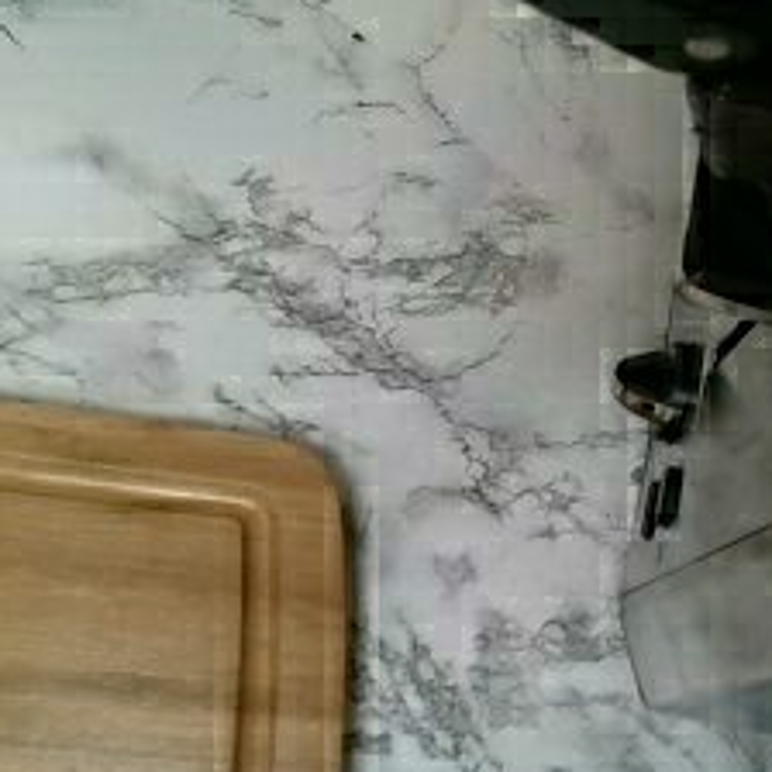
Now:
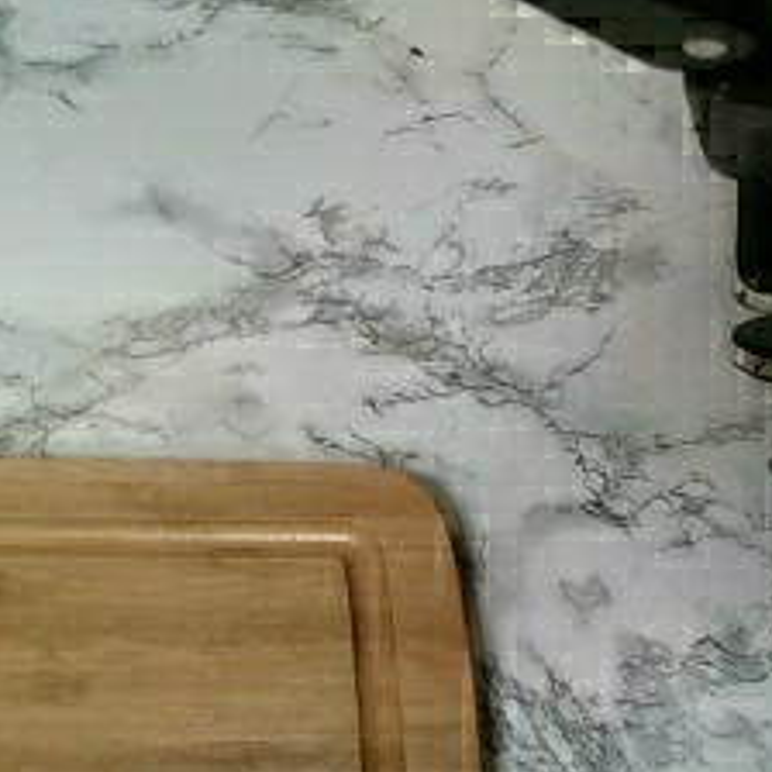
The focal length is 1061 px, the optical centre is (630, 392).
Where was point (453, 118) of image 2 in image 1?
[386, 108]
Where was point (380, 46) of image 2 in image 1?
[324, 26]
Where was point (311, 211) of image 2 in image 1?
[241, 181]
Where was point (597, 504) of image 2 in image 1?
[476, 491]
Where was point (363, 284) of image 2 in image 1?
[283, 258]
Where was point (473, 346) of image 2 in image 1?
[381, 331]
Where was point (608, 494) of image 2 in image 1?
[487, 483]
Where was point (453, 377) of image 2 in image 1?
[358, 358]
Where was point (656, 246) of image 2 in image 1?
[560, 259]
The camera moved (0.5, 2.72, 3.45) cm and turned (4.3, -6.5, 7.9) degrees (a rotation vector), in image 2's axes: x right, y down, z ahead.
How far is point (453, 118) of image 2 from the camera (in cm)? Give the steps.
Same point in image 1: (386, 108)
Lens distortion: small
With the camera's turn undone = (386, 108) rotated by (-4.3, 6.5, -7.9) degrees = (483, 223)
Shift in y = 223 - 118 = 105 px
Pixels from centre = 223 - 392 = -169 px
Depth = (focal length * move down - pixels from centre * move ahead) / shift = (1061 * 2.72 - (-169) * 3.45) / 105 = (2885.92 - (-583.05)) / 105 = 3468.97 / 105 = 33.0 cm
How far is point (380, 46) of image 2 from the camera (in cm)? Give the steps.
Same point in image 1: (324, 26)
Lens distortion: small
With the camera's turn undone = (324, 26) rotated by (-4.3, 6.5, -7.9) degrees = (416, 156)
Shift in y = 156 - 46 = 110 px
Pixels from centre = 156 - 392 = -236 px
Depth = (focal length * move down - pixels from centre * move ahead) / shift = (1061 * 2.72 - (-236) * 3.45) / 110 = (2885.92 - (-814.2)) / 110 = 3700.12 / 110 = 33.6 cm
